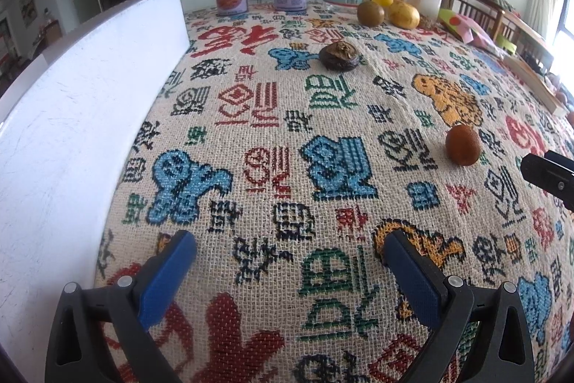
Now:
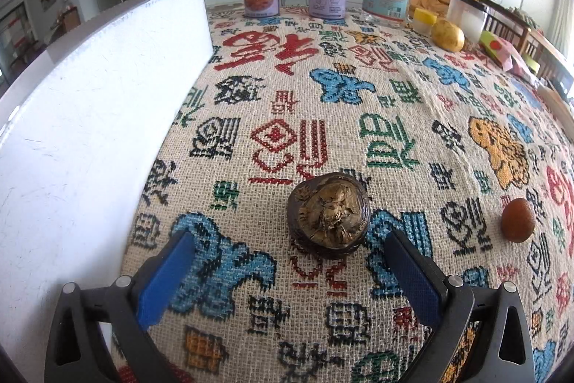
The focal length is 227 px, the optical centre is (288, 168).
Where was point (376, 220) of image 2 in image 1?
[316, 142]
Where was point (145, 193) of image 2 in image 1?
[134, 145]
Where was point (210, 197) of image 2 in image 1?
[185, 138]
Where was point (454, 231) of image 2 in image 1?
[392, 152]
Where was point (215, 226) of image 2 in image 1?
[188, 156]
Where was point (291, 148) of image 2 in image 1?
[248, 101]
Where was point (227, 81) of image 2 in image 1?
[201, 64]
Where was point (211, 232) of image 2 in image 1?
[184, 160]
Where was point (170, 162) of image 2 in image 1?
[155, 122]
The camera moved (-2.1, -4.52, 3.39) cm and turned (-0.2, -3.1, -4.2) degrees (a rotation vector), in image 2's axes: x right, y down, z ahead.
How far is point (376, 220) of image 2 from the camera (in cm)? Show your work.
Match in image 1: (316, 142)
Lens distortion: too large to triangulate
Depth: about 11.8 cm
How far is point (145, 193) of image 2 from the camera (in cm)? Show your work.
Match in image 1: (134, 145)
Lens distortion: too large to triangulate
Depth: about 12.8 cm
